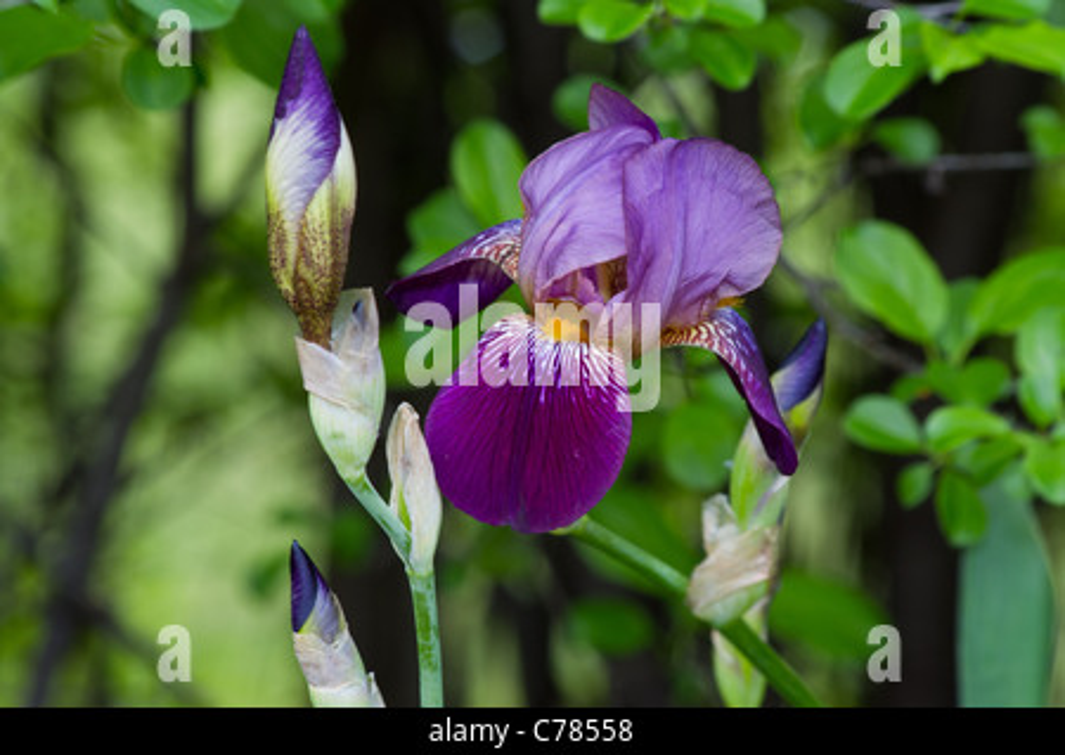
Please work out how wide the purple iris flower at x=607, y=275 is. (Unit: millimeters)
89
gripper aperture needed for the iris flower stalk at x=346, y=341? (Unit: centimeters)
1.8
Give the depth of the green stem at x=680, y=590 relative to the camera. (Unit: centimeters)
47.5
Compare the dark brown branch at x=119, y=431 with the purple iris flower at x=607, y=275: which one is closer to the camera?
purple iris flower
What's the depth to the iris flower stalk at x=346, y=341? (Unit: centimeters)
44.0
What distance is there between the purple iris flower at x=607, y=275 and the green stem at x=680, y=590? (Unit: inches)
3.3
